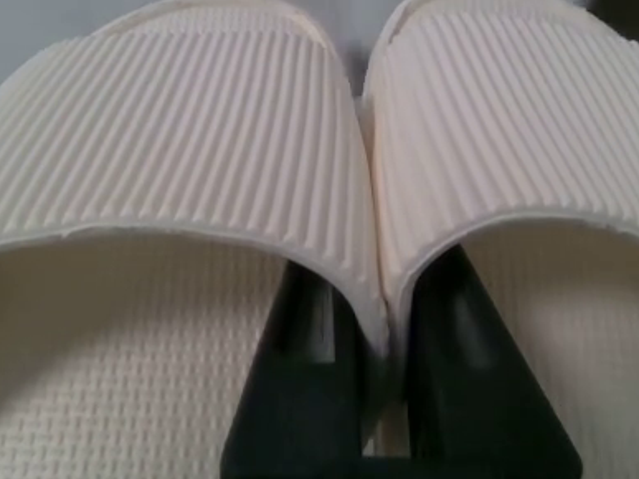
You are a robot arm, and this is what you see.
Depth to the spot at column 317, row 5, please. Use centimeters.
88.4 cm
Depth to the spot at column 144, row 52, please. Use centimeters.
12.5 cm
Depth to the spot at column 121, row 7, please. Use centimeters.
93.7 cm
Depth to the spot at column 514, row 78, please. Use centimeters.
11.4 cm
